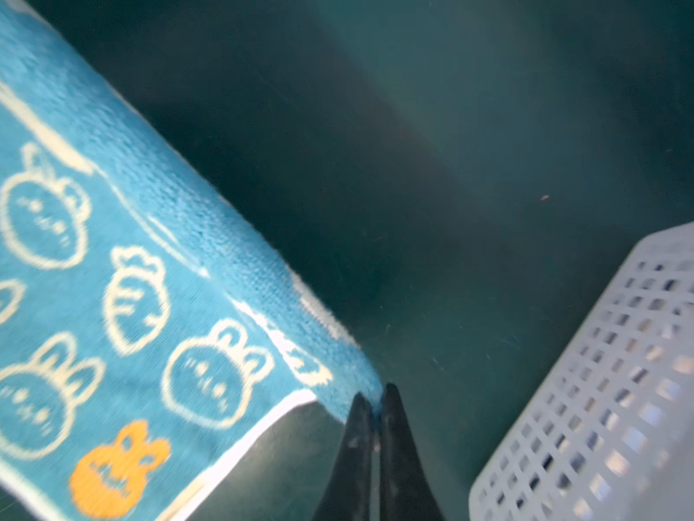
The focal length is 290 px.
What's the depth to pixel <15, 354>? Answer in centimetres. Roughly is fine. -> 16
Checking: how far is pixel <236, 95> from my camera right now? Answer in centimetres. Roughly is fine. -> 16
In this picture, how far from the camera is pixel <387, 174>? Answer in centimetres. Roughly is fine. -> 16
